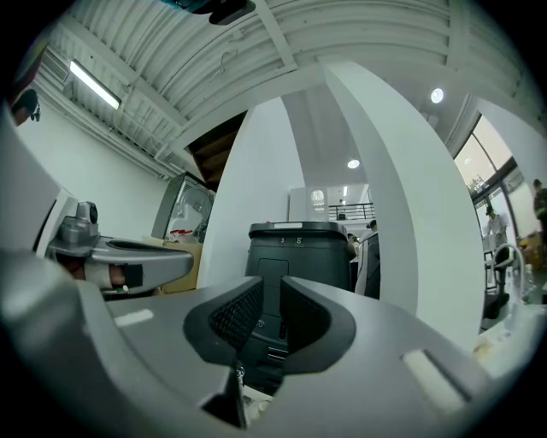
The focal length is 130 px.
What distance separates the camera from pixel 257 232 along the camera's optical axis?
2.177ft

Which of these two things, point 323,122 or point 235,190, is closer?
point 235,190

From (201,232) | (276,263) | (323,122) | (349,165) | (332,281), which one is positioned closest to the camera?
(332,281)

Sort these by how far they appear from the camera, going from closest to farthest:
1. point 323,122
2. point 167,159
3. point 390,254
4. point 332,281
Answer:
point 390,254
point 332,281
point 167,159
point 323,122

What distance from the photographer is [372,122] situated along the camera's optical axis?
284 millimetres

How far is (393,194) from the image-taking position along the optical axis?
0.827ft

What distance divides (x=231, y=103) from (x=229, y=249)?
1526mm

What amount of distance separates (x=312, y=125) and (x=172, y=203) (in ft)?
16.800

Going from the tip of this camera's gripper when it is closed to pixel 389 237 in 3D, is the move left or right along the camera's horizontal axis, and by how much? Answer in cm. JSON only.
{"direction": "right", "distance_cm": 33.4}

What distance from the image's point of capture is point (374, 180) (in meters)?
0.379

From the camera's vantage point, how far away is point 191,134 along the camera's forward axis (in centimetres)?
153.5

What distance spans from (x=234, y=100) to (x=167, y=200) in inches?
55.97

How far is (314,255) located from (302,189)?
4.785 feet

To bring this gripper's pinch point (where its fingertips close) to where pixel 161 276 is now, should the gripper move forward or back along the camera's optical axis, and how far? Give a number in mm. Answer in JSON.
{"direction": "back", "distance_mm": 24}

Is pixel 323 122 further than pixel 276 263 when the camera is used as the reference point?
Yes

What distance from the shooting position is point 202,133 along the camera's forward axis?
152.1 cm

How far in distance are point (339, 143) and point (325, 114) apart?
1.343 metres

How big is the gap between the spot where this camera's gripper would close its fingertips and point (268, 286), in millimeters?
520

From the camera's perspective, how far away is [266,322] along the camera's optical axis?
1.585ft

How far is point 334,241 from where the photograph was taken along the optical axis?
54.1cm

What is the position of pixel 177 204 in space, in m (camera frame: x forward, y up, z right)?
(1.253, 0.129, -1.072)

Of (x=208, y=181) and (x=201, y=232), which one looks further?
(x=208, y=181)

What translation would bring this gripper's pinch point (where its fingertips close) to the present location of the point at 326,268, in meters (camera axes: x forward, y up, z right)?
(0.397, -0.170, 0.233)

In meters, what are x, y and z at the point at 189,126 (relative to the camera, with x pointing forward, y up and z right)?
(1.394, 1.235, -1.162)

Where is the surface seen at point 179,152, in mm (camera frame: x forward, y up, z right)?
(1869, 1111, -1653)

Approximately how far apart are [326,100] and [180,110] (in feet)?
14.247

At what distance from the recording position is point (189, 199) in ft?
4.548
